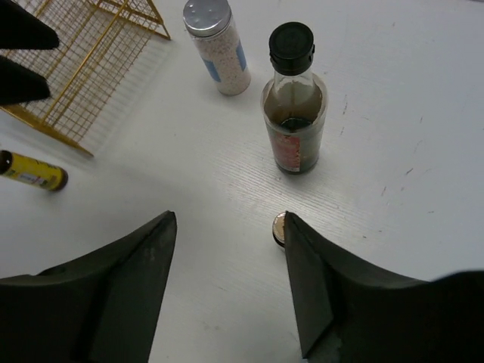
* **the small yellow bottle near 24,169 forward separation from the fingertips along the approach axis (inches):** 8.2
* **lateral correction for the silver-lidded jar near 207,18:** left
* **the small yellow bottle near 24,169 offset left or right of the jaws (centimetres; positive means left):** 31.7
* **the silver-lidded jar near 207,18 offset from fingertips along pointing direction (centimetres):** 28.9
